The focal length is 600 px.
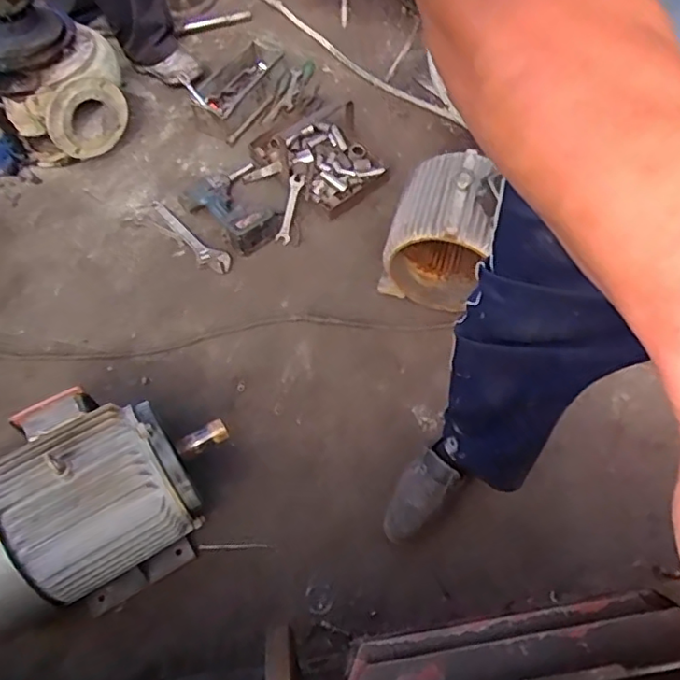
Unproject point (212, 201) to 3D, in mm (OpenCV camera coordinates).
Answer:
(-300, -327, 1422)

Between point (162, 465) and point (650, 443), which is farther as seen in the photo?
point (650, 443)

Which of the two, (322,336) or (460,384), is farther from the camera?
(322,336)

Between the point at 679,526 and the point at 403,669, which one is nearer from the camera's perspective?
the point at 679,526

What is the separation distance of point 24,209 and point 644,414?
1.481 meters

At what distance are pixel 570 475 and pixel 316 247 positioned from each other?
2.391ft

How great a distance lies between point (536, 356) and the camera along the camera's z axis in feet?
2.307

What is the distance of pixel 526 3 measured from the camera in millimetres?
221

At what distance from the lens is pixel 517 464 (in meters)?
0.906

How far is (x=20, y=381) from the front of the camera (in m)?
1.275

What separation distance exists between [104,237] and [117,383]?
0.404 m

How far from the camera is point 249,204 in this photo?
1.426 m

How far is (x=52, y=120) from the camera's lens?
1372mm

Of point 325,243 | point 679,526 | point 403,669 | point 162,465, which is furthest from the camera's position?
point 325,243

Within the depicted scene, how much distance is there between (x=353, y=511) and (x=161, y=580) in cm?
35.0

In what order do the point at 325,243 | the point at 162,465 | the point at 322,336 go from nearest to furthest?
the point at 162,465, the point at 322,336, the point at 325,243

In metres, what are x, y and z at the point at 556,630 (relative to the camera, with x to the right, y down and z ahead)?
(0.151, 0.202, 0.420)

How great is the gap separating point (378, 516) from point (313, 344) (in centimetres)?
37.2

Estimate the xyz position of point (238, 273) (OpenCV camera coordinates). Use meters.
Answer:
(-0.229, -0.151, 1.361)

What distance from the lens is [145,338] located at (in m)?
1.298

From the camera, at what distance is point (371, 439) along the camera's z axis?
1.186 m

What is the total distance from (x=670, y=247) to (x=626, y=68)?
0.067m

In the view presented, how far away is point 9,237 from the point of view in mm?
1453
